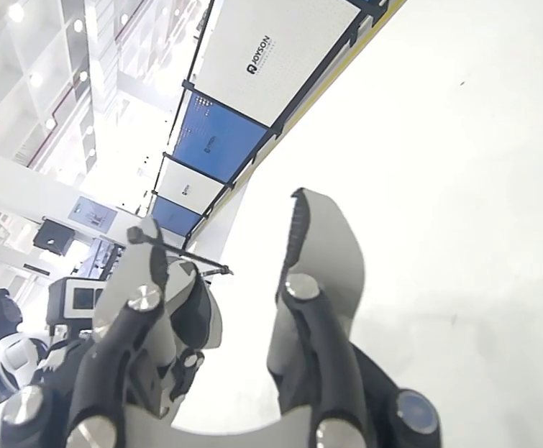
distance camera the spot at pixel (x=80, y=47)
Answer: About 16.9 feet.
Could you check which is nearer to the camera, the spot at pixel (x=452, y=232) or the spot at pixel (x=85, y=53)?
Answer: the spot at pixel (x=452, y=232)
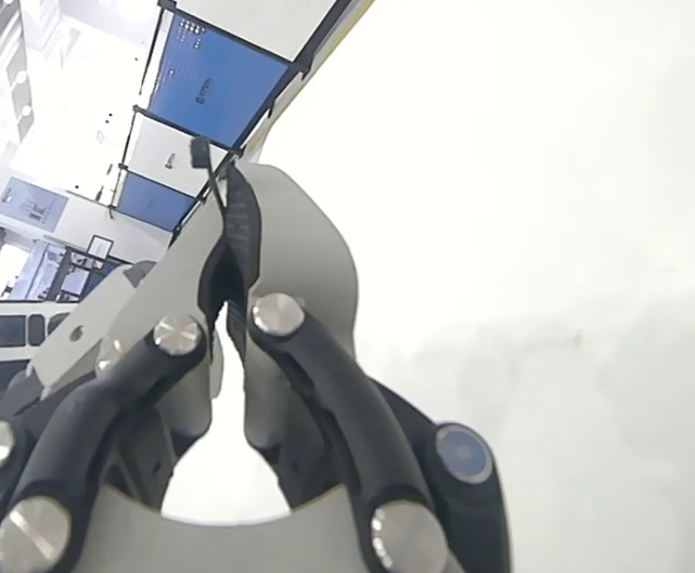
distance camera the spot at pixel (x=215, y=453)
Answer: About 1.5 feet.
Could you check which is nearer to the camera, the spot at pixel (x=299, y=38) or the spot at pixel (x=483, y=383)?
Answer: the spot at pixel (x=483, y=383)
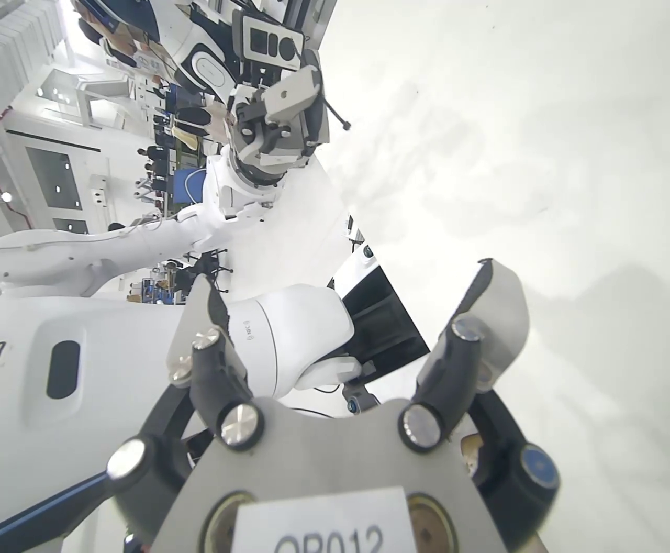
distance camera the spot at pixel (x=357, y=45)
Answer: About 1.3 feet.
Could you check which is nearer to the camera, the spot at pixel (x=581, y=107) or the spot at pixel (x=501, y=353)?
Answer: the spot at pixel (x=501, y=353)
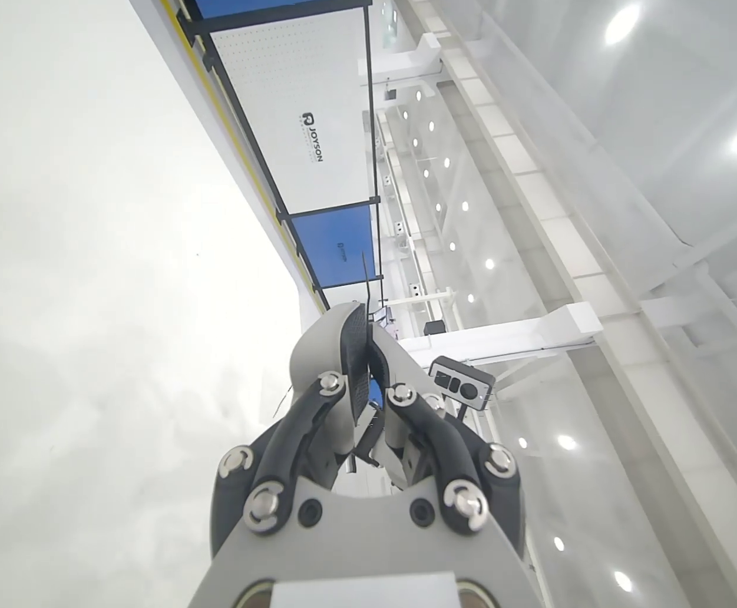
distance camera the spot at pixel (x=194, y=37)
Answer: About 5.2 feet.
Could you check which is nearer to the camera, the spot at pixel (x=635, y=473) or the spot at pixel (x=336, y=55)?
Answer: the spot at pixel (x=336, y=55)
